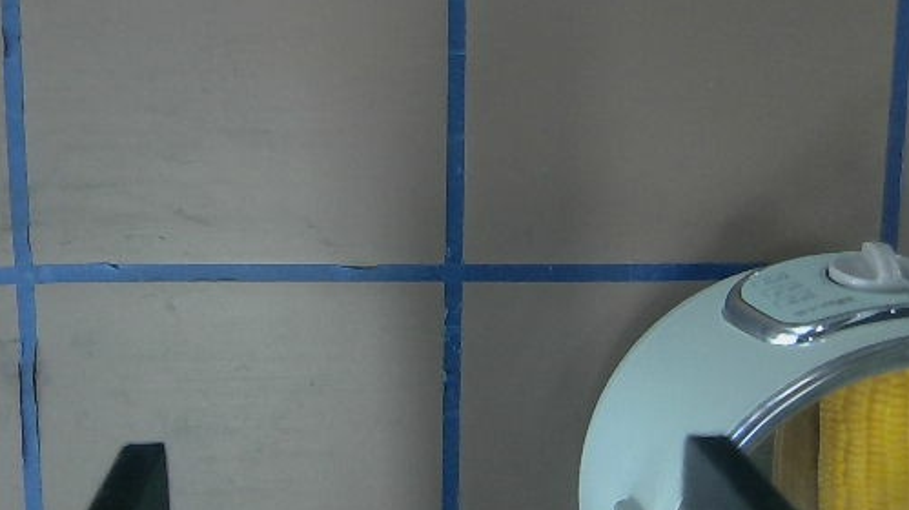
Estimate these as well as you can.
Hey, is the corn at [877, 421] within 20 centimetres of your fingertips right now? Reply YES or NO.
NO.
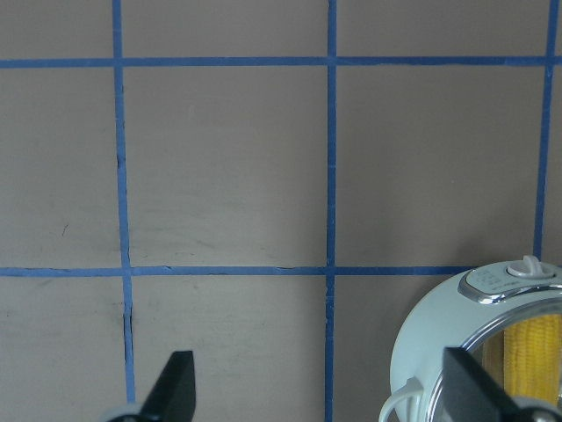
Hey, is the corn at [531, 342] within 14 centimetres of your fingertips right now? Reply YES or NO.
NO.
